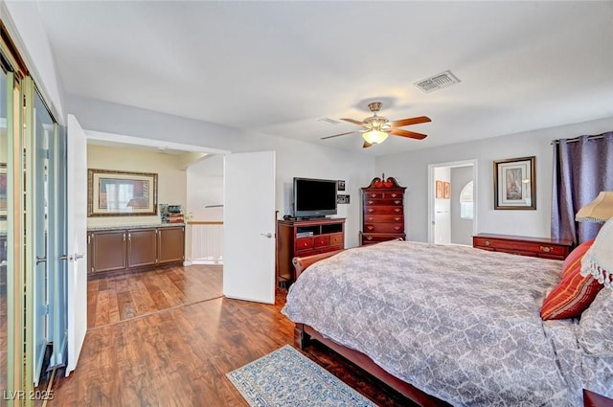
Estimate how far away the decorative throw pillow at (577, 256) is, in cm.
178.1
